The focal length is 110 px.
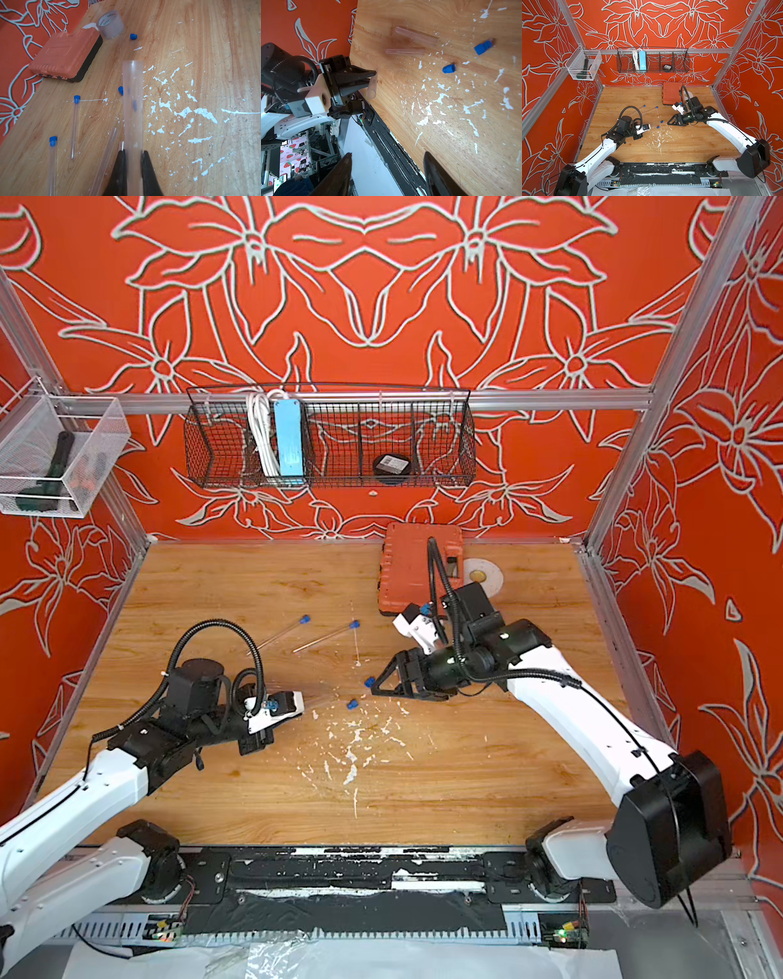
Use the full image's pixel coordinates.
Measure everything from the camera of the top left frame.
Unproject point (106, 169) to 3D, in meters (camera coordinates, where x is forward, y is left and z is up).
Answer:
(0.223, 0.047, -0.131)

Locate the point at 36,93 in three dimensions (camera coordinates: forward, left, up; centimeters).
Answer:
(45.6, 37.2, 1.8)

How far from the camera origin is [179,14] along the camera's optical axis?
1.061 feet

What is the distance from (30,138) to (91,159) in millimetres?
246

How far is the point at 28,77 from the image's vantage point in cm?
47.2

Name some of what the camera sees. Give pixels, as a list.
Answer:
- clear tape roll [111, 25]
- clear test tube [133, 104]

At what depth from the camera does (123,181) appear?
0.075 metres

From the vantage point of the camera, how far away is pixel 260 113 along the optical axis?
160 millimetres

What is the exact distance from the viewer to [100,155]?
23.9 centimetres

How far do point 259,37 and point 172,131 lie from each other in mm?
252

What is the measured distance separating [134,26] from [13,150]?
0.541 metres

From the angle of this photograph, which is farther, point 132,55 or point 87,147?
point 132,55

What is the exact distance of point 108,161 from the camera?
8.96 inches

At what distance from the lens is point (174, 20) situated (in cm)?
32.0

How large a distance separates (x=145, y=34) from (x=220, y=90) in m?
0.263

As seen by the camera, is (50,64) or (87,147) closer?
(87,147)

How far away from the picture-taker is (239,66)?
19.7 centimetres

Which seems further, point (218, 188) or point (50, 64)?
point (50, 64)
